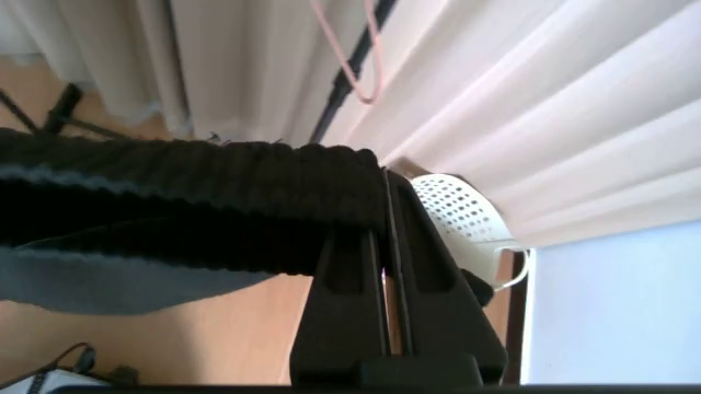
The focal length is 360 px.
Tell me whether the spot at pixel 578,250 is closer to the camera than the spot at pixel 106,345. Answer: no
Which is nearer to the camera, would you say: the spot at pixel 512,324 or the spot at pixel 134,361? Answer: the spot at pixel 134,361
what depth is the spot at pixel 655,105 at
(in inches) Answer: 25.8in
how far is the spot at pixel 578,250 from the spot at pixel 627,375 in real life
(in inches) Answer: 16.6in
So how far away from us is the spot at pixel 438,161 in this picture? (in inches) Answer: 42.6in
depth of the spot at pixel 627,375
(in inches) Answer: 38.6in
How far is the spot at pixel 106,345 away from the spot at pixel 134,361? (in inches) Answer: 3.5in
